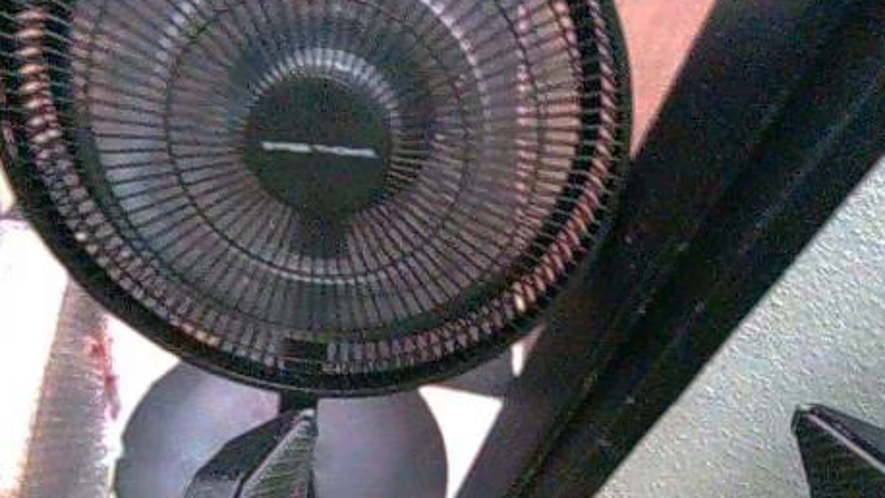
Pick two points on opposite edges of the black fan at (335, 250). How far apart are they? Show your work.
Real size ≈ 30.4 cm
Edge pixels: (57, 250), (588, 250)
Apparent size = 588 − 57 = 531 px
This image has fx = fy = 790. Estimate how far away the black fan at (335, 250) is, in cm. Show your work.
Depth = focal length × real size / apparent size = 790 × 30.4 / 531 = 45.2 cm
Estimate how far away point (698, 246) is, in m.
0.367
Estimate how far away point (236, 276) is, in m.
0.483
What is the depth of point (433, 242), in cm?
48.1
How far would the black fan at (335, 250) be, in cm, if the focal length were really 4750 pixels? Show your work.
Depth = focal length × real size / apparent size = 4750 × 30.4 / 531 = 271.9 cm
